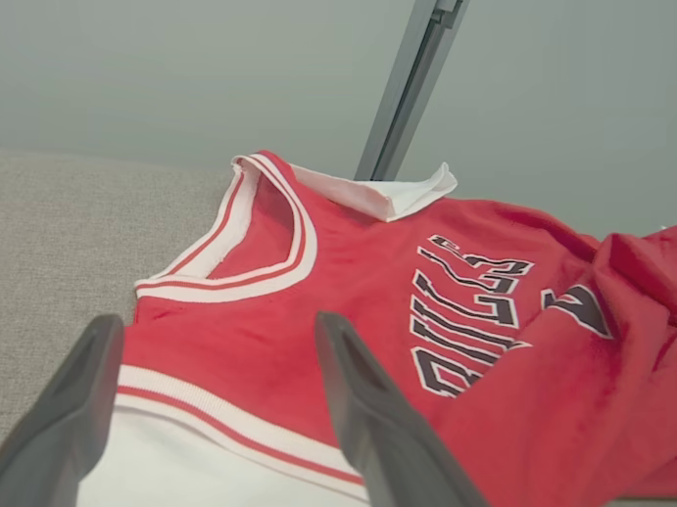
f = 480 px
[request] camera to point 330,188 distance pls
[reply] 35.3 centimetres
[request] Point 506,31 is how far from the sleeve near 221,370?
[reply] 68.5 centimetres
[request] Give me the range from the camera to the sleeve near 221,370.
[reply] 19.0 centimetres
